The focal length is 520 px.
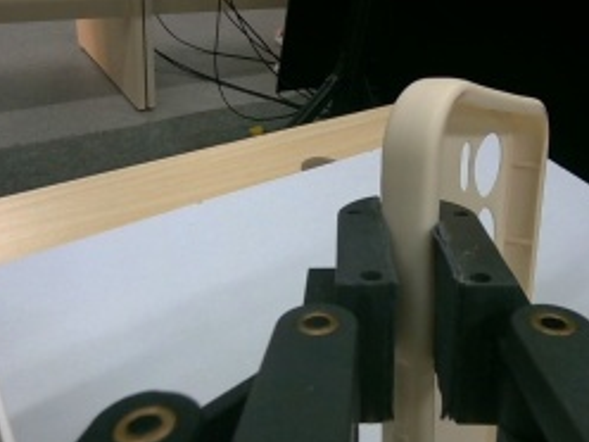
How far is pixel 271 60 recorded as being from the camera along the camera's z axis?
7.022 ft

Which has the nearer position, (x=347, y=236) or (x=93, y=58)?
(x=347, y=236)

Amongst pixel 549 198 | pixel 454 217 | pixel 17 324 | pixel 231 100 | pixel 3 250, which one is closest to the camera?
pixel 454 217

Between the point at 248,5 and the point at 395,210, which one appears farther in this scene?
the point at 248,5

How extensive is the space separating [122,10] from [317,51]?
587 mm

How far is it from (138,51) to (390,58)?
2.608 ft

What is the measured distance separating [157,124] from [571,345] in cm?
178.0

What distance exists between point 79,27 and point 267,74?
72.3 centimetres

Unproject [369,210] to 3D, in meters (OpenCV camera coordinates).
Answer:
(0.016, -0.002, 0.109)

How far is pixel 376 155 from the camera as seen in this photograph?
0.539 m

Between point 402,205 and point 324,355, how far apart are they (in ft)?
0.131

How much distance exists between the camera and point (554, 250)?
0.453 m

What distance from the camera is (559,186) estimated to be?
536mm

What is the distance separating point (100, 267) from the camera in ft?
1.236

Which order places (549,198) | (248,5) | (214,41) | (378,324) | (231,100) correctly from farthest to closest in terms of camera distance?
(214,41) > (231,100) > (248,5) > (549,198) > (378,324)

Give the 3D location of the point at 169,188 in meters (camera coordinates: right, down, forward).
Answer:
(-0.112, -0.030, 0.487)

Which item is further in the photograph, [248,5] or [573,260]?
[248,5]

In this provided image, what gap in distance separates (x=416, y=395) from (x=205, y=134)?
5.593ft

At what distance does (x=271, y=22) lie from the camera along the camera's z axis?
1.932 meters

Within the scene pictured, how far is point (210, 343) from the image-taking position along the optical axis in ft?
1.110

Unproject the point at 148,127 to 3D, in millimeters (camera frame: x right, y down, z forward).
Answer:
(-467, -307, 1730)

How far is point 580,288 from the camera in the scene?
416 millimetres

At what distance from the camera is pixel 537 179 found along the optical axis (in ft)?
0.556
